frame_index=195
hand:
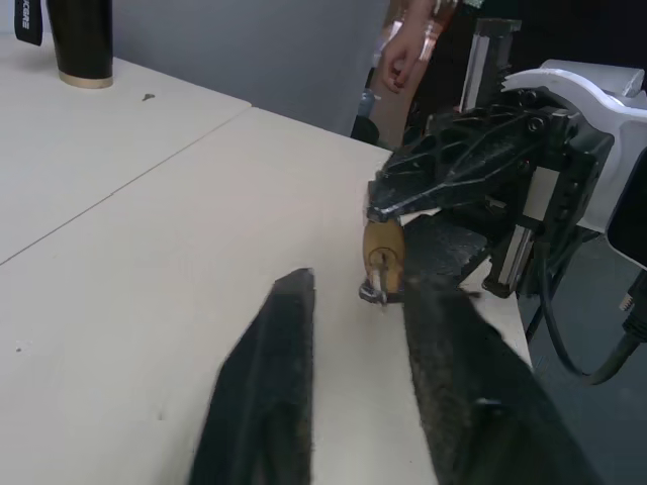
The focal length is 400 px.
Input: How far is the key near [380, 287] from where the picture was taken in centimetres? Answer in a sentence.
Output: Looking through the camera, the key near [380, 287] is about 11.0 centimetres away.
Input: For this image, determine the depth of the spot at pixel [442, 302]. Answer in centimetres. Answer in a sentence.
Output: Measured from the camera, the spot at pixel [442, 302] is 8.2 centimetres away.
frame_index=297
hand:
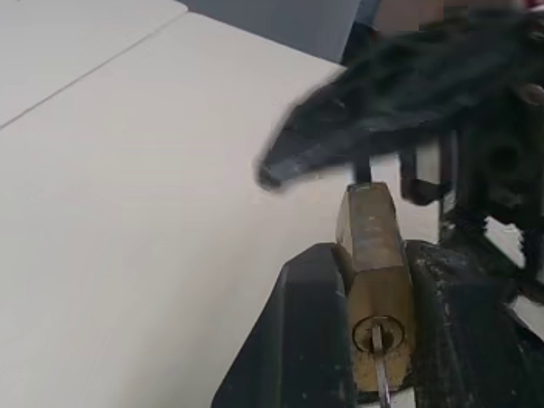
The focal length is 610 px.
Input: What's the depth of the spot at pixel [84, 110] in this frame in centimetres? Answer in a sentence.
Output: The distance between the camera and the spot at pixel [84, 110] comes out to 43.8 centimetres.
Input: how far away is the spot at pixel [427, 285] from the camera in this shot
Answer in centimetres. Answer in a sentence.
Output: The spot at pixel [427, 285] is at a depth of 8.5 centimetres.
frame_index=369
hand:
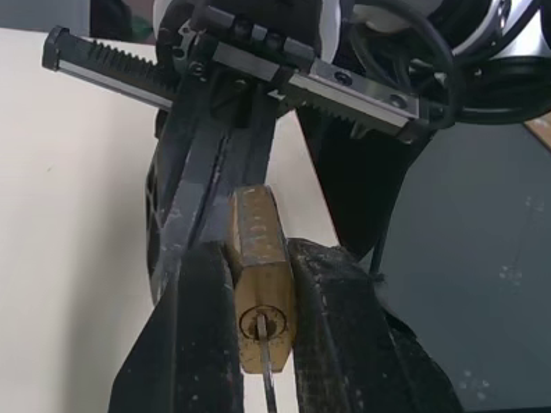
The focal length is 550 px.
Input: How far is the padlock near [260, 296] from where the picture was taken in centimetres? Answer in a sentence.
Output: From the lens, the padlock near [260, 296] is about 9.1 centimetres away.
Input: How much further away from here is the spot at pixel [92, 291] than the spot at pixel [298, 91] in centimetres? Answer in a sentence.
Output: Seen from the camera, the spot at pixel [92, 291] lies further off than the spot at pixel [298, 91] by about 11.9 centimetres.
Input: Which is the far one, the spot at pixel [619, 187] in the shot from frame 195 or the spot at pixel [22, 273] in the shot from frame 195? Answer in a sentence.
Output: Of the two, the spot at pixel [619, 187] in the shot from frame 195 and the spot at pixel [22, 273] in the shot from frame 195, the farther is the spot at pixel [22, 273] in the shot from frame 195.
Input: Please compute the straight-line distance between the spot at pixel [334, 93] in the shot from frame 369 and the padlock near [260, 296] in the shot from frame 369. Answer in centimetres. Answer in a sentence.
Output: Measured point to point, the spot at pixel [334, 93] in the shot from frame 369 and the padlock near [260, 296] in the shot from frame 369 are 9.4 centimetres apart.
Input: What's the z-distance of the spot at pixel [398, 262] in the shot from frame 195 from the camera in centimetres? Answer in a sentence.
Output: The depth of the spot at pixel [398, 262] in the shot from frame 195 is 10.8 centimetres.
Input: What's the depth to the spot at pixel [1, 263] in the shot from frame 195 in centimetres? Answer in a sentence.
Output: The depth of the spot at pixel [1, 263] in the shot from frame 195 is 26.9 centimetres.
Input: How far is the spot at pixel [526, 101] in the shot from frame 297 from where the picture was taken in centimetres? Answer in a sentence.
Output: The spot at pixel [526, 101] in the shot from frame 297 sits 13.8 centimetres from the camera.
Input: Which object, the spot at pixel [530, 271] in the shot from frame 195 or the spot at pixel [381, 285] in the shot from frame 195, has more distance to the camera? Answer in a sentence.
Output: Of the two, the spot at pixel [530, 271] in the shot from frame 195 and the spot at pixel [381, 285] in the shot from frame 195, the farther is the spot at pixel [530, 271] in the shot from frame 195.
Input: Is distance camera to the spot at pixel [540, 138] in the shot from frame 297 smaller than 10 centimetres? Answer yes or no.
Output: No.
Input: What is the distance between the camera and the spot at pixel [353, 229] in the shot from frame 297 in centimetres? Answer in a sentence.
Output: The distance between the lens and the spot at pixel [353, 229] in the shot from frame 297 is 10.2 centimetres.
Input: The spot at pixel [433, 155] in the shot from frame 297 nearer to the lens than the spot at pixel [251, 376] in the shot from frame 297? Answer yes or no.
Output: No.
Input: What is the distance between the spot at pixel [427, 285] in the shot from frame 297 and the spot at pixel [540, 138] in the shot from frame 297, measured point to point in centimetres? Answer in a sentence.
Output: A straight line from the spot at pixel [427, 285] in the shot from frame 297 to the spot at pixel [540, 138] in the shot from frame 297 would be 7.4 centimetres long.
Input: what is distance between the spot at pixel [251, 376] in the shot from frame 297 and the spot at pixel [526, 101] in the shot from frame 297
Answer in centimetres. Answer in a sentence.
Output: Going straight from the spot at pixel [251, 376] in the shot from frame 297 to the spot at pixel [526, 101] in the shot from frame 297 covers 10.1 centimetres.
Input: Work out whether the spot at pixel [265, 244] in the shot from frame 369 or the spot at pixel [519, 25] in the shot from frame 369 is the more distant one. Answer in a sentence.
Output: Between the spot at pixel [265, 244] in the shot from frame 369 and the spot at pixel [519, 25] in the shot from frame 369, the more distant from the lens is the spot at pixel [519, 25] in the shot from frame 369.
